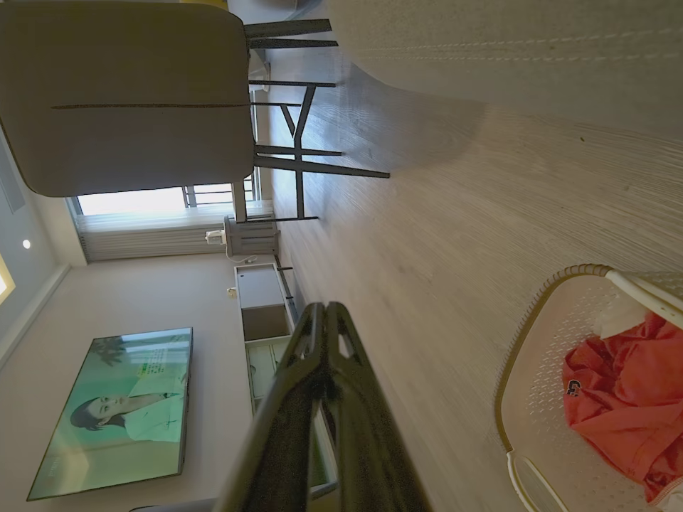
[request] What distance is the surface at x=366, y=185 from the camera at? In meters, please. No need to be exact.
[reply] about 1.31 meters
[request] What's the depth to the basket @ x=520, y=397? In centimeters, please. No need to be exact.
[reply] about 47 centimeters
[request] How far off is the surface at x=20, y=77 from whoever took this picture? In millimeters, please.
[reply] about 666 millimeters
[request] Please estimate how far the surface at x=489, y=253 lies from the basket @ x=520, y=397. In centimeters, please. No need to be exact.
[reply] about 31 centimeters
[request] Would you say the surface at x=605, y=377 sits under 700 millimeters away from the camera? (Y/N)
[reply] Y
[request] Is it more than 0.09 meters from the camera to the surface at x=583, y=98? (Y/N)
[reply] Y
